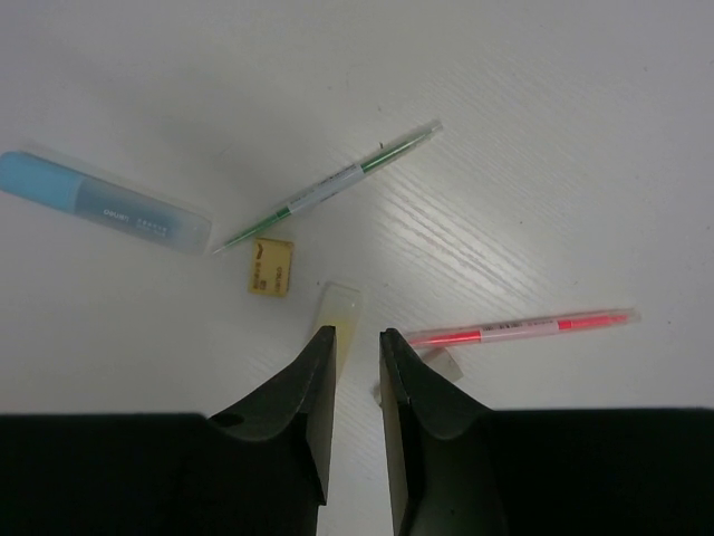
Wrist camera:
Would a rightward motion of the gripper carry it toward the small yellow block located at (271,256)?
A. No
B. Yes
Answer: A
Taking the blue marker located at (30,178) as the fixed target, in which direction, right or left, must the thin pink pen located at (529,328) travel within the frame?
A. left
B. right
Answer: A
vertically in the picture, does the small yellow block located at (271,256) go down or up to reach the thin green pen located at (350,175)?
A. up
B. down
Answer: A
On the image's horizontal axis, does the thin green pen located at (350,175) fall left or right of the thin pink pen located at (529,328)?
A. right
B. left
Answer: B
vertically in the picture, does the thin green pen located at (350,175) go down or up to reach the thin pink pen located at (529,328)?
A. up
B. down
Answer: B
